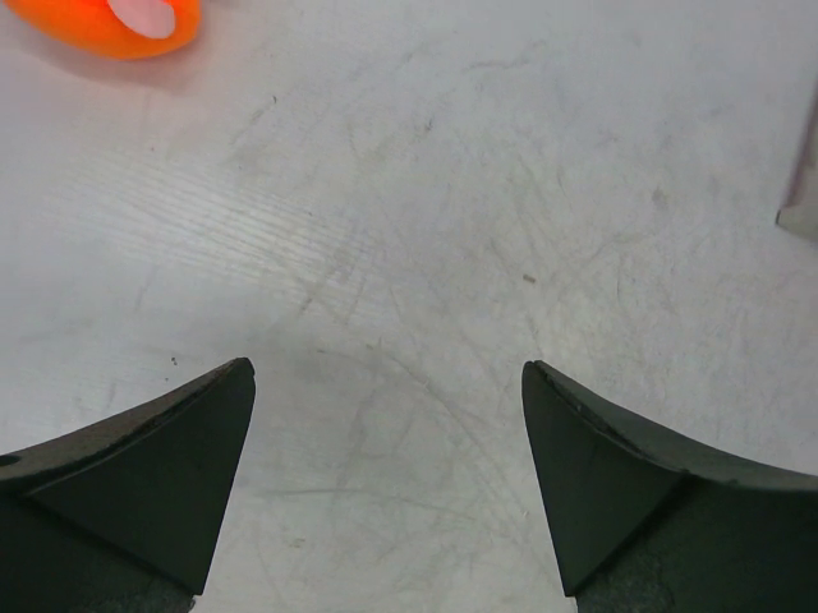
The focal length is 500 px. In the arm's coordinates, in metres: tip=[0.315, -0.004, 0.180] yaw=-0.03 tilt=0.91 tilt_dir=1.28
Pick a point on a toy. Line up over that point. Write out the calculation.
Toy: pixel (111, 28)
Going straight down, the gripper lands at: (316, 334)
Error right in the image ≈ -0.099 m
Error up in the image ≈ 0.142 m
Image right, in the arm's axes = (cos(yaw), sin(yaw)) = (cos(-0.03), sin(-0.03)) = (1.000, -0.030)
Image up, in the arm's axes = (-sin(yaw), cos(yaw)) = (0.030, 1.000)
Move = error right × image right + error up × image up = -0.099 × (1.000, -0.030) + 0.142 × (0.030, 1.000) = (-0.095, 0.145) m
New position = tip + move = (0.315, -0.004) + (-0.095, 0.145) = (0.220, 0.141) m
Length of the move = √((-0.095)² + 0.145²) = 0.173 m
Lined up to begin with (within 0.02 m)? 0.173 ≥ 0.02, so no
